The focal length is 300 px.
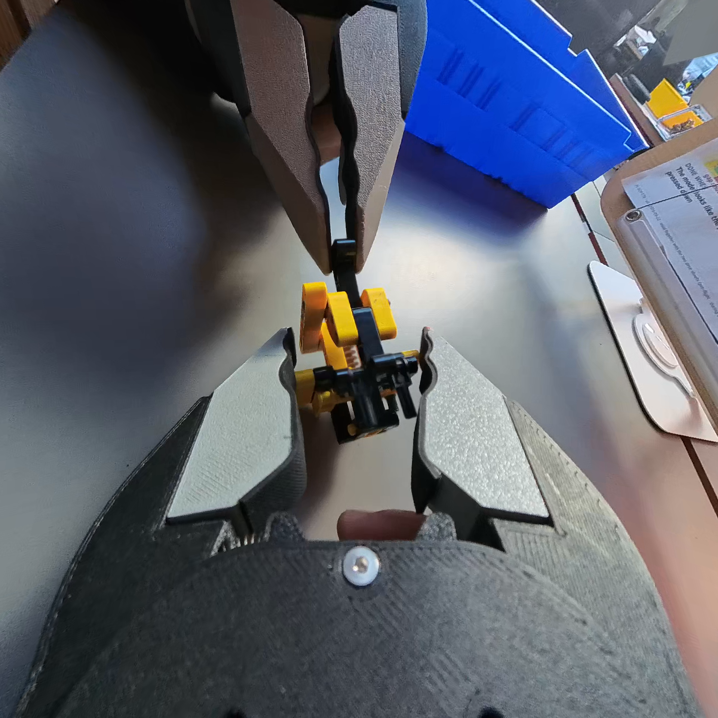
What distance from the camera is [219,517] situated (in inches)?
2.40

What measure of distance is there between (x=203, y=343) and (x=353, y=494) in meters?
0.107

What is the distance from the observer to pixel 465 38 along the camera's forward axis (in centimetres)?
24.5

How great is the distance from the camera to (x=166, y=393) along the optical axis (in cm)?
13.4

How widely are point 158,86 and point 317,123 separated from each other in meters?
0.125

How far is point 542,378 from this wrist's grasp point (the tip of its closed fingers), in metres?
0.192

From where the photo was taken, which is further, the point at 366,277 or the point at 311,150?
the point at 366,277

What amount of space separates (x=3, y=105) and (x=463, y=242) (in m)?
0.310

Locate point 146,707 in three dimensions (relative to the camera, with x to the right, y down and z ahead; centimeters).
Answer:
(-2.6, 4.2, 3.7)

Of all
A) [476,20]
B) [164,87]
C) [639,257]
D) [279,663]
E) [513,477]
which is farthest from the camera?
[639,257]

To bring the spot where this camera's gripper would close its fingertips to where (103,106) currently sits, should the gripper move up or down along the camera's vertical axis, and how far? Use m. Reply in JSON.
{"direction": "up", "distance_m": 0.133}

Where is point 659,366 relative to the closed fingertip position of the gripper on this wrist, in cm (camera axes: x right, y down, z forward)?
(34.8, 2.3, 19.6)

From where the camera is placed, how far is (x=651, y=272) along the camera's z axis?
0.900 ft

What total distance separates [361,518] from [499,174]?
40.6cm

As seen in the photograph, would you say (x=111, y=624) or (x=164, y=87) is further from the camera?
(x=164, y=87)

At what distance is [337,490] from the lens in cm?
14.9

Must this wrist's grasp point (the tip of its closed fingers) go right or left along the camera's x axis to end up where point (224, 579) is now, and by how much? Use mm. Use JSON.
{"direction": "left", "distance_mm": 21}

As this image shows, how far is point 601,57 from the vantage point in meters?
1.064

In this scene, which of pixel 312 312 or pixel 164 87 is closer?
pixel 312 312

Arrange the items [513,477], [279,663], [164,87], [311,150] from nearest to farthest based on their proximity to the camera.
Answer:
[279,663], [513,477], [311,150], [164,87]

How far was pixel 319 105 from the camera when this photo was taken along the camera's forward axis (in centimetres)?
16.2

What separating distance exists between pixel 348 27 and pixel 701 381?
34.5 centimetres

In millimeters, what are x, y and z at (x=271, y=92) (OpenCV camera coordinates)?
(-33, -101, 114)

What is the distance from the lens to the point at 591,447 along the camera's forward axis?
250mm

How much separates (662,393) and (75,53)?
0.576m

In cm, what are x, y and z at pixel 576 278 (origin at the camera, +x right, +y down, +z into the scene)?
(26.3, -9.7, 36.4)

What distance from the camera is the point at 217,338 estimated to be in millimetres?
153
